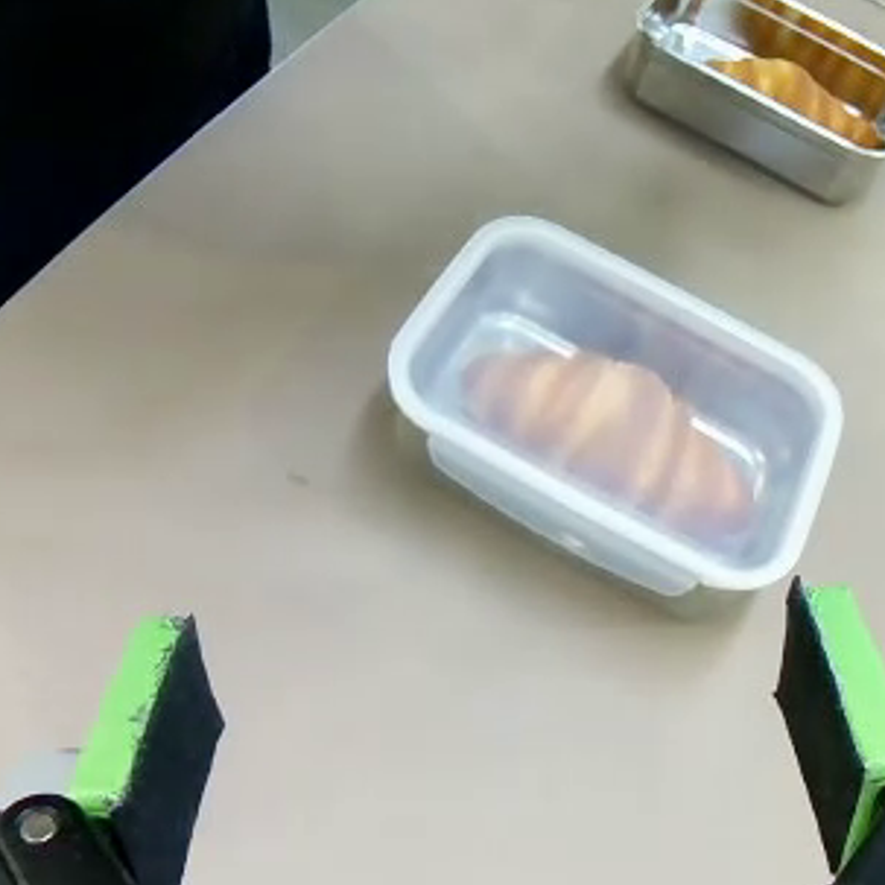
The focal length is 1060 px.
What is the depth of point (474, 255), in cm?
48.7
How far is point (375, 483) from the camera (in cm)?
46.4
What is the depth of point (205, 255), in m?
0.523
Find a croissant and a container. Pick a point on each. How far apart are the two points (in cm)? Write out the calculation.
Croissant: at (600, 419), depth ≈ 46.0 cm
Container: at (527, 287), depth ≈ 50.3 cm
Difference across the image ≈ 6.6 cm
Depth difference = 50.3 − 46.0 = 4.3 cm
Straight-line distance = √(difference across the image² + depth difference²) = √(6.6² + 4.3²) = 7.9 cm
